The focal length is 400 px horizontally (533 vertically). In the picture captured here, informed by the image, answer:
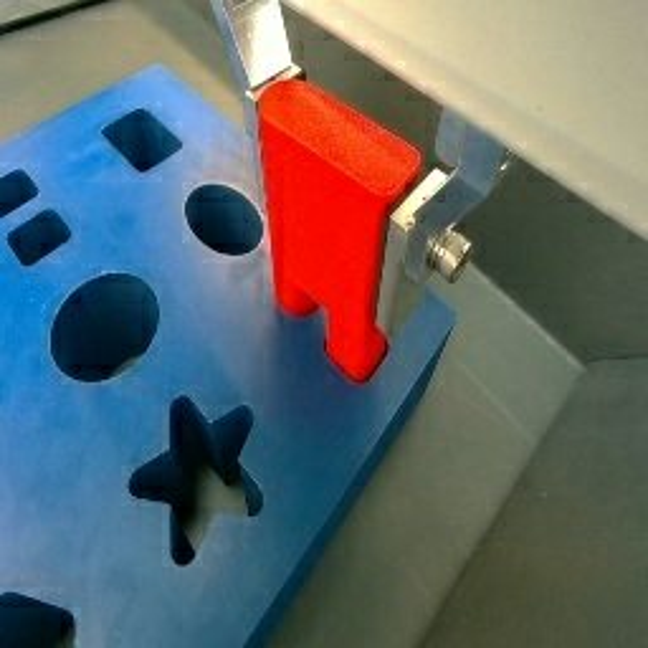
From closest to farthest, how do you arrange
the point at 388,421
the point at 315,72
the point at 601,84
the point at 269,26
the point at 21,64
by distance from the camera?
the point at 601,84 < the point at 269,26 < the point at 388,421 < the point at 315,72 < the point at 21,64

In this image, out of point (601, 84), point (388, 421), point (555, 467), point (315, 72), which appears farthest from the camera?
point (315, 72)

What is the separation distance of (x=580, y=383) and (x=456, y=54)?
196 millimetres

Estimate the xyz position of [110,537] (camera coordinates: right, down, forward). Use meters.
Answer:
(-0.063, 0.049, 0.120)

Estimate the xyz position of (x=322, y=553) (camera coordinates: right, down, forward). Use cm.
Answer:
(0.3, 7.6, 17.5)

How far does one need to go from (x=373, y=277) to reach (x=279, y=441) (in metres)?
0.055

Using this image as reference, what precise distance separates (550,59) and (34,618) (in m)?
0.165

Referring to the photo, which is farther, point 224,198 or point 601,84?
point 224,198

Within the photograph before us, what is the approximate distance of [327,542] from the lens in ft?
0.526

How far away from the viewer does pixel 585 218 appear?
0.212 meters

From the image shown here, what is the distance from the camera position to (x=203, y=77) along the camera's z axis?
13.64 inches

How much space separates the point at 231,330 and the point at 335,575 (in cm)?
9.2

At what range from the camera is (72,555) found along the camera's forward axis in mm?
117

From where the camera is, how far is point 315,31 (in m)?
0.303

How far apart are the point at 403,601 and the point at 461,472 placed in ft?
0.185

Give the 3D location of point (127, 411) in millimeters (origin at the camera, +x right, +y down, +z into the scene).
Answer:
(-68, 24, 142)

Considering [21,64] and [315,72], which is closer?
[315,72]

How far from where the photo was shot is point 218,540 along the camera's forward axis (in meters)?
0.122

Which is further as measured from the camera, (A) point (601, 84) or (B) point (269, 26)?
(B) point (269, 26)

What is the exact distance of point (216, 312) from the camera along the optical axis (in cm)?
16.5

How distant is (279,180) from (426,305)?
8.4cm

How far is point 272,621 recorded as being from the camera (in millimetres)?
129

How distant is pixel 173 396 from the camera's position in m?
0.145
